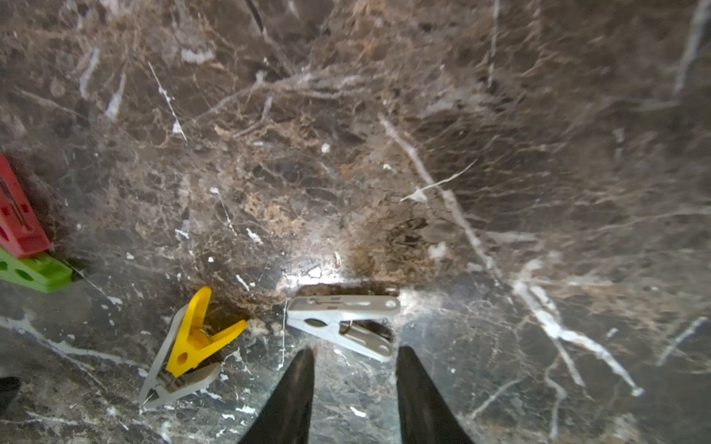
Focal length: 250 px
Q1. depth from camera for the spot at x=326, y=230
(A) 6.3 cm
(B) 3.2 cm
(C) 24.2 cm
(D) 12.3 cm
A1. (D) 12.3 cm

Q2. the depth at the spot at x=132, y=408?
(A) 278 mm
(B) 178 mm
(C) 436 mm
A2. (B) 178 mm

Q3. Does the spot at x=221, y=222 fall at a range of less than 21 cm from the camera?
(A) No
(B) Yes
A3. (B) Yes

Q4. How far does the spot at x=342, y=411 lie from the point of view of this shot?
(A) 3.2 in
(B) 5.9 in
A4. (B) 5.9 in

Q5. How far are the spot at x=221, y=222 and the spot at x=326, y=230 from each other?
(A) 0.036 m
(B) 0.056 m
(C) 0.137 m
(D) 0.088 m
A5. (B) 0.056 m

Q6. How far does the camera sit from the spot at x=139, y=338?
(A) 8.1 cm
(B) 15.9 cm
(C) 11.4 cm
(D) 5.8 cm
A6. (B) 15.9 cm

